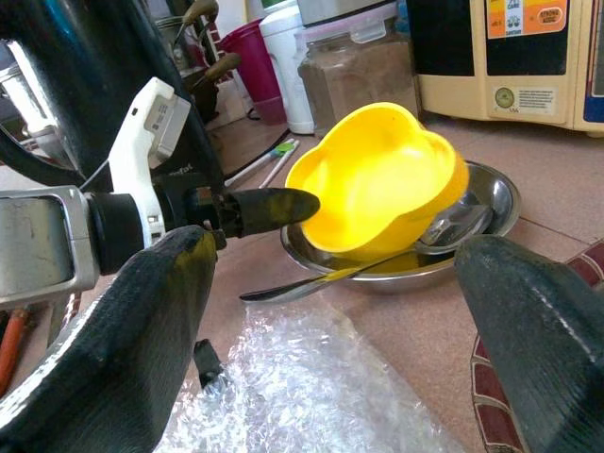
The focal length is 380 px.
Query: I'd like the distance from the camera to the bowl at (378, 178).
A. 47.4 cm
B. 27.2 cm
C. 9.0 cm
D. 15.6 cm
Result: B
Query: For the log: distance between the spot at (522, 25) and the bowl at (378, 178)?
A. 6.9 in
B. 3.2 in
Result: A
